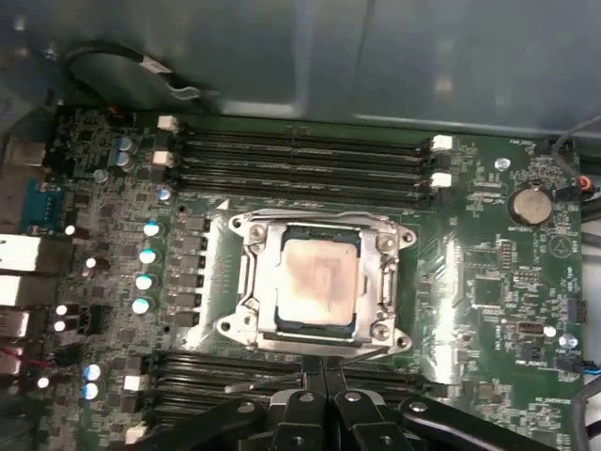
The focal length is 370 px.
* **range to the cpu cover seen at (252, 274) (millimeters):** 198
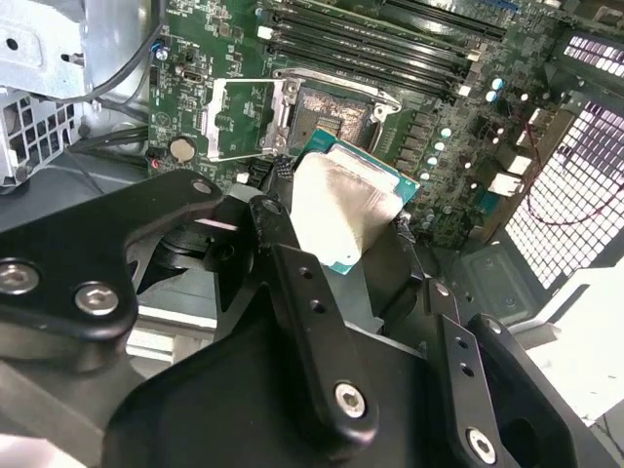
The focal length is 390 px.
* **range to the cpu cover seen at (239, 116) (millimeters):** 311
